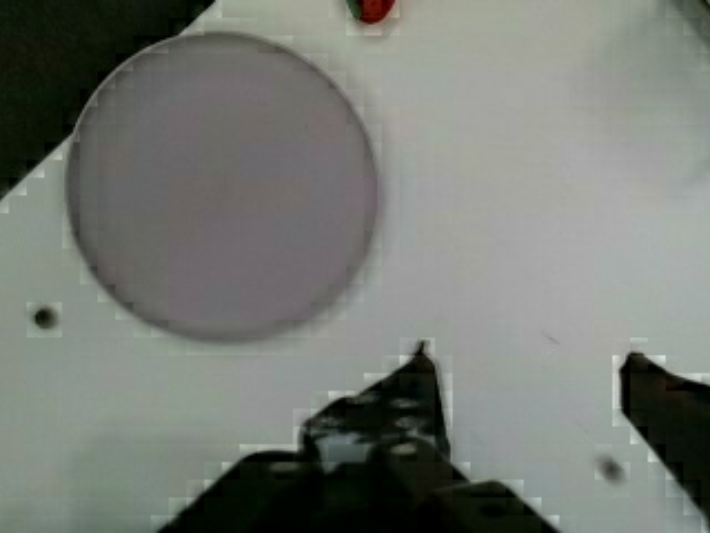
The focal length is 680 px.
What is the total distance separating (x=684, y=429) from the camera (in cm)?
14.6

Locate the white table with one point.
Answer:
(586, 223)

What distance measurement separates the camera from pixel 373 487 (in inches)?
4.04

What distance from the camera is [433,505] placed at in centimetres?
8.5

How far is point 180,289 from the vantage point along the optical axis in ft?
1.495

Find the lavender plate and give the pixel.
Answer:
[222,185]

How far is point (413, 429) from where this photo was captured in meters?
0.118

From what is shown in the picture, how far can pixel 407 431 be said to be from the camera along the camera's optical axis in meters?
0.117

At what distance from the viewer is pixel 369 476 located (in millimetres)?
105

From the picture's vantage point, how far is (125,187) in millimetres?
449

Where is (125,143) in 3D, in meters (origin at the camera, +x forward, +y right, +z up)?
(0.448, -0.146, 0.079)
